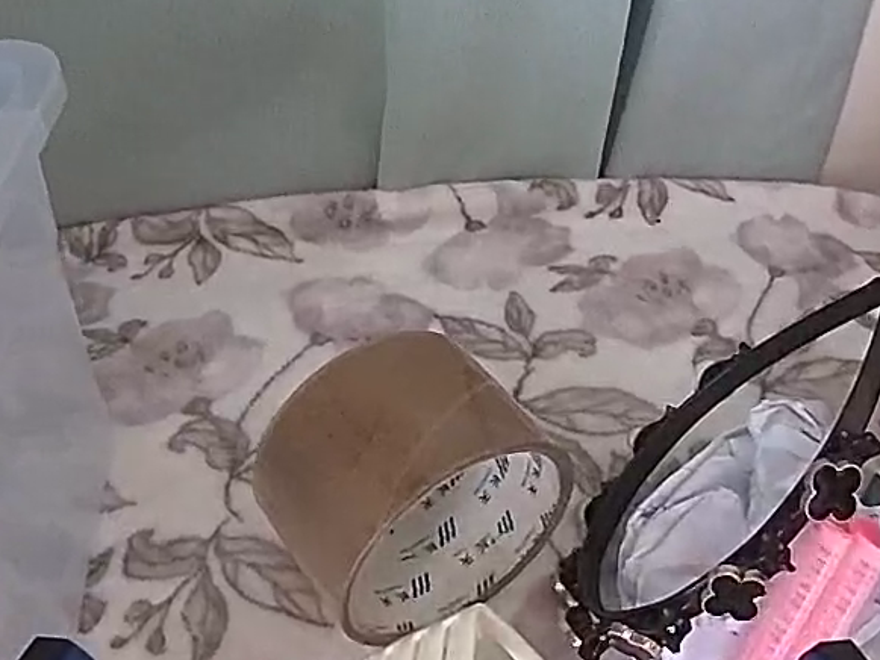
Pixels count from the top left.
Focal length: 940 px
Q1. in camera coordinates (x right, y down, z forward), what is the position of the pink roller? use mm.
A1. [95, 51, 217]

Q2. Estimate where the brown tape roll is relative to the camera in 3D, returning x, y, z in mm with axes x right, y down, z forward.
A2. [-9, 22, 249]

